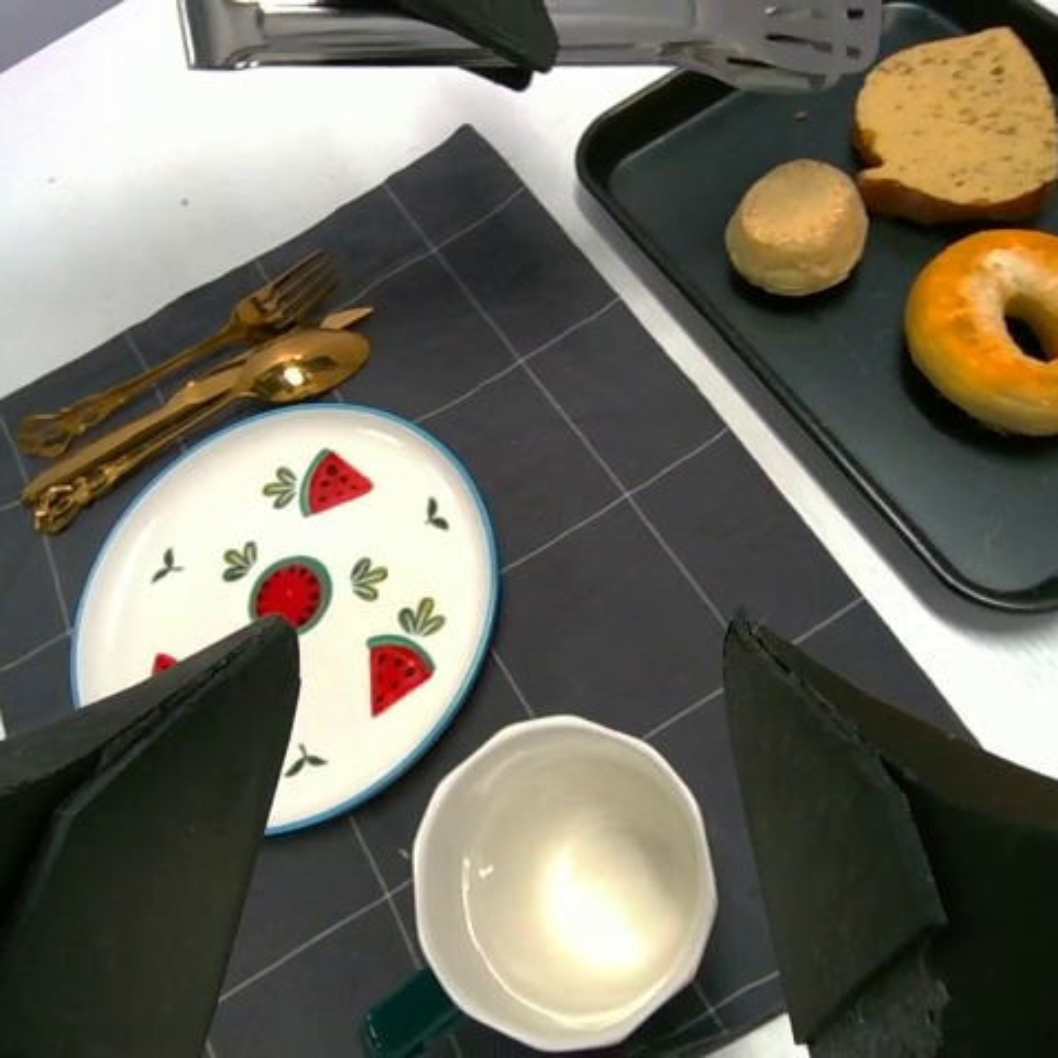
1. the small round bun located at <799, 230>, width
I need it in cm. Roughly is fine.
About 6 centimetres, judging by the image.
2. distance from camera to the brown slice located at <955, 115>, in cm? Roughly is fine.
Roughly 42 centimetres from the viewpoint.
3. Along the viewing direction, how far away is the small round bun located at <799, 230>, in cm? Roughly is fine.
39 centimetres or so.
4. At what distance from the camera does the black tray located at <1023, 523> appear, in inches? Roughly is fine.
The black tray located at <1023, 523> sits about 14 inches away.
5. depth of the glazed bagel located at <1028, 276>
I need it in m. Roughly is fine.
It's roughly 0.36 metres from the lens.
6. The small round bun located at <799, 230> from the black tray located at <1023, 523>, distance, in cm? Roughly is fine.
It's about 16 centimetres.
